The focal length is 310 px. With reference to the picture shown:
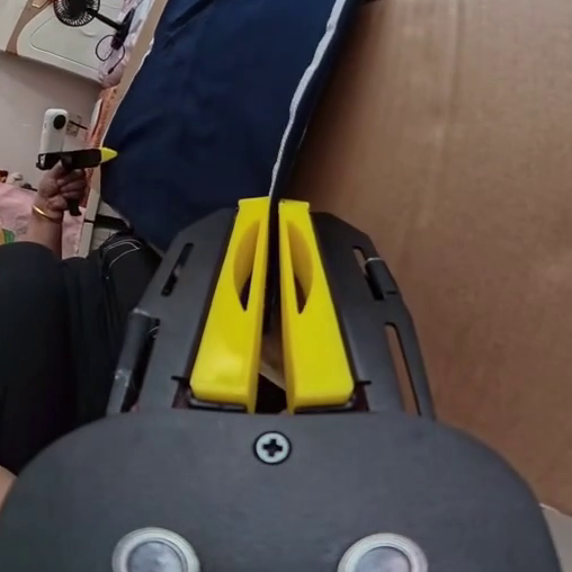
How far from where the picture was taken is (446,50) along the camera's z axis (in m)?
0.15

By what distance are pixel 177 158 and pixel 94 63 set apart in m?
1.53

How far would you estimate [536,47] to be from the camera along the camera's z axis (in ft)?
0.35

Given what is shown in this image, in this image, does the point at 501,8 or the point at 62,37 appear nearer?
the point at 501,8

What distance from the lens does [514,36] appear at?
0.378 ft

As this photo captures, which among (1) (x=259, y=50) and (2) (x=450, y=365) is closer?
(2) (x=450, y=365)

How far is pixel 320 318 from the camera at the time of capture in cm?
8.0

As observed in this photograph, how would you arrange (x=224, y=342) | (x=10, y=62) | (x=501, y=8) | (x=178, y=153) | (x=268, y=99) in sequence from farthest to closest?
(x=10, y=62) > (x=178, y=153) > (x=268, y=99) > (x=501, y=8) > (x=224, y=342)

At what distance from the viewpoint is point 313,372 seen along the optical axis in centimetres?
7.1

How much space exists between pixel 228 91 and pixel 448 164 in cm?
28.7

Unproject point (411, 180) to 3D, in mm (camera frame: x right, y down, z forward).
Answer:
(78, -62, 178)

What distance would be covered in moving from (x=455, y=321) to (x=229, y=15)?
47.3 centimetres

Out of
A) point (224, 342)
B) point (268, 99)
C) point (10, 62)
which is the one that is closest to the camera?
point (224, 342)

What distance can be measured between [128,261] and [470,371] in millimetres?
527

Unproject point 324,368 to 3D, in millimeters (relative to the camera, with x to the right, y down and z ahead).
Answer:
(9, 19, 72)

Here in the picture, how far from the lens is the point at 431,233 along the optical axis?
0.17 metres

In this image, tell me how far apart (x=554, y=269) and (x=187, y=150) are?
0.42 m

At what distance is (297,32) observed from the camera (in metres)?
0.25

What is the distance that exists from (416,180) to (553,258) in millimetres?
92

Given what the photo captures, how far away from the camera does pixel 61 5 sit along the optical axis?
0.78 metres

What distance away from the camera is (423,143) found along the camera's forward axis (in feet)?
0.56

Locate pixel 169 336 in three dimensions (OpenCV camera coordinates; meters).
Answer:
(-0.027, 0.013, 0.073)

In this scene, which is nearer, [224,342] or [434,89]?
[224,342]
